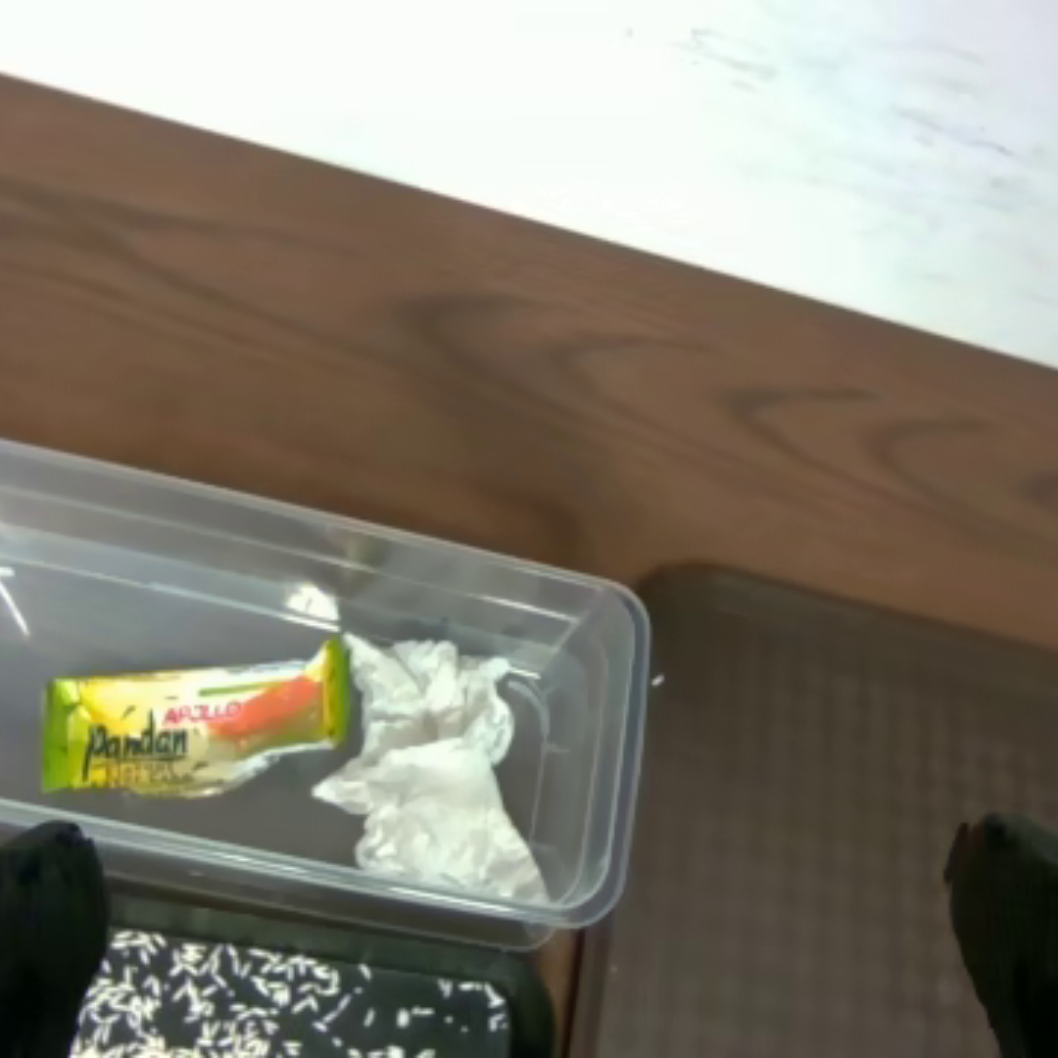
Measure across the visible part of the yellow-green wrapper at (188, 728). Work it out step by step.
True size ≈ 12.9 cm
Opposite edges: (42, 750), (351, 705)
Size in the image = √((351 - 42)² + (750 - 705)²) = 312 px
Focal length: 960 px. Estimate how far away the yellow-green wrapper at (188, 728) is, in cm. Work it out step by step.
Distance = focal length · true size / size in the image = 960 · 12.9 / 312 = 39.7 cm
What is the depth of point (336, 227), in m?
0.59
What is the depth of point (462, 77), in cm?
53.9
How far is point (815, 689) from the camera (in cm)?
50.1
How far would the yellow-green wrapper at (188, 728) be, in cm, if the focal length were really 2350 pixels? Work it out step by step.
Distance = focal length · true size / size in the image = 2350 · 12.9 / 312 = 97.2 cm
